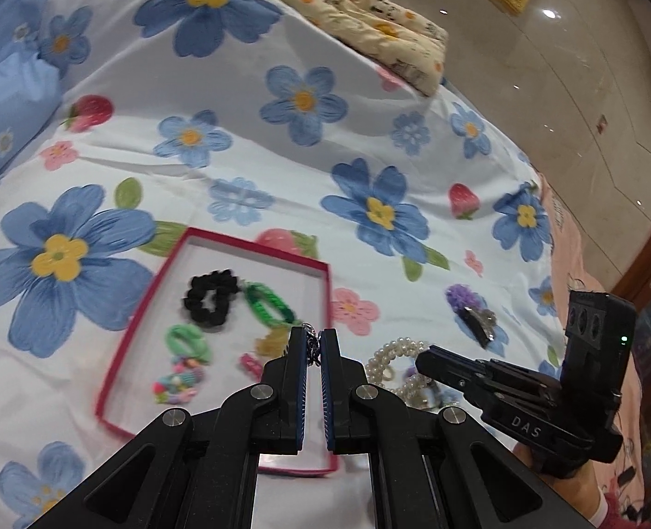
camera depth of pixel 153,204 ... 37 cm
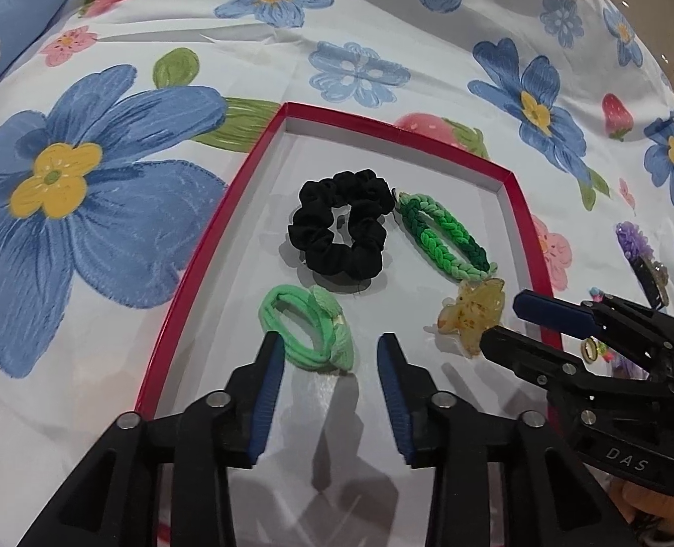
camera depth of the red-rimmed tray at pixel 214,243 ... 15 cm
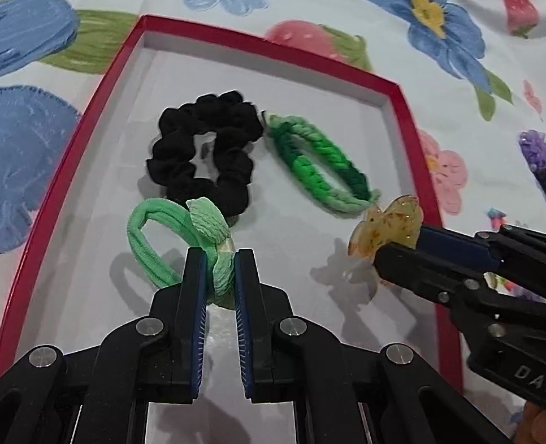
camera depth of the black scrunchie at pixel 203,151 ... 18 cm
